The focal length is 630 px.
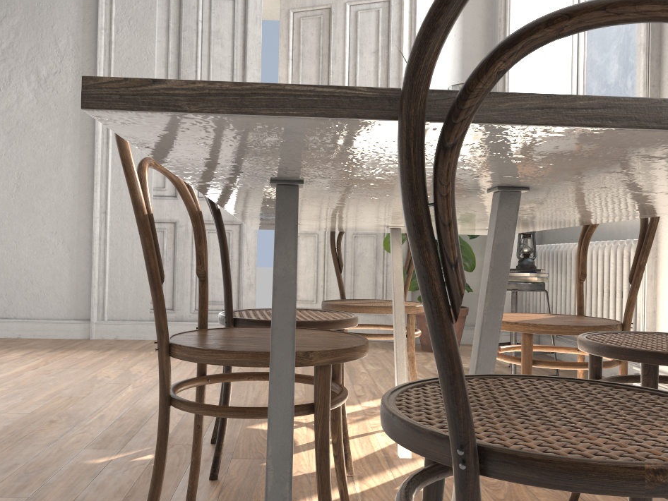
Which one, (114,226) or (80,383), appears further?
(114,226)

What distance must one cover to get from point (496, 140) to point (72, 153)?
15.0 feet

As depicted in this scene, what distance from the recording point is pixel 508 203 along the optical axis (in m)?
1.05

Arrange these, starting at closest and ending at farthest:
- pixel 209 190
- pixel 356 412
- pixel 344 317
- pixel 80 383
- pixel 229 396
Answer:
pixel 209 190 < pixel 229 396 < pixel 344 317 < pixel 356 412 < pixel 80 383

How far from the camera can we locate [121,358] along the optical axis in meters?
3.80

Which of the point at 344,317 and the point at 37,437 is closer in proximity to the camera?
the point at 344,317

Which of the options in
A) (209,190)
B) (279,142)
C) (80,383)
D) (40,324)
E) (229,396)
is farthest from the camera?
(40,324)

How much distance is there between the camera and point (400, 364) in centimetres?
209

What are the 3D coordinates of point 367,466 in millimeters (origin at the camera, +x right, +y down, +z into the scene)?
(101, 654, 1886)

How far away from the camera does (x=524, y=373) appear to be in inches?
72.1

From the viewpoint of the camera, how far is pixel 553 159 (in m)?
0.76

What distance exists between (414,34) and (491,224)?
407cm

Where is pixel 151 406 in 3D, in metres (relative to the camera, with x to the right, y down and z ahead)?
(-0.75, 0.65, 2.58)

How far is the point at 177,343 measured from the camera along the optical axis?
1.23 meters

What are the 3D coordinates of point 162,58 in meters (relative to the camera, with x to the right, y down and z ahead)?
(-1.30, -1.45, 4.75)

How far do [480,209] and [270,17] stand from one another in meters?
4.79

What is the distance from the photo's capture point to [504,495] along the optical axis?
167 cm

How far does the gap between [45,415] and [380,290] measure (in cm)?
288

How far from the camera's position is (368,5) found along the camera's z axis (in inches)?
195

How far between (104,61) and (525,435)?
4.74 meters

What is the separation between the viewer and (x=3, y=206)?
182 inches

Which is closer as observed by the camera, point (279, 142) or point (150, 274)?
point (279, 142)

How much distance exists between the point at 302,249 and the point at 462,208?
3676 millimetres
